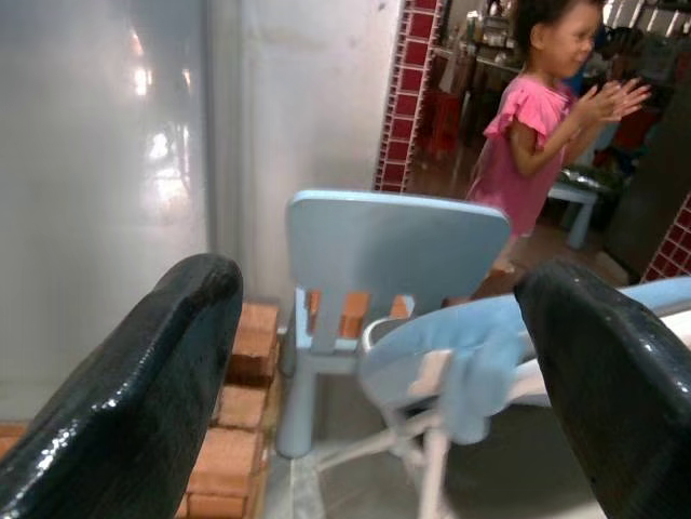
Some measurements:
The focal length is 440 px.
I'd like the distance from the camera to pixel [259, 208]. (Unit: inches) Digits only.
41.9
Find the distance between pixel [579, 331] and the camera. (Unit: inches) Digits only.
3.1
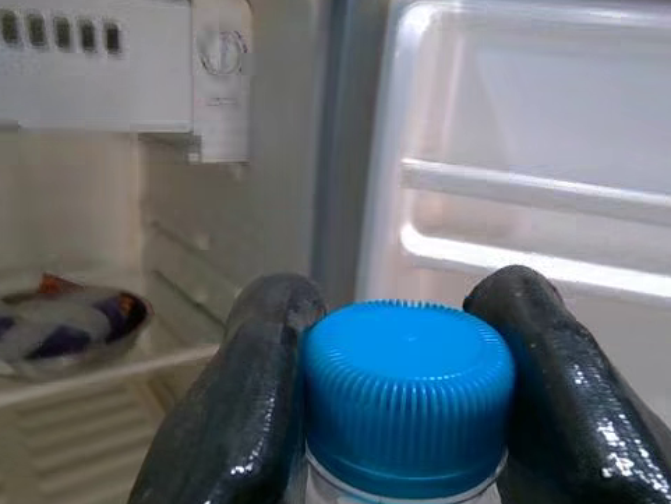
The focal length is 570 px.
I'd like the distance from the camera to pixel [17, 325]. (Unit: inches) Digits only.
19.2
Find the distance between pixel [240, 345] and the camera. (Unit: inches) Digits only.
2.8
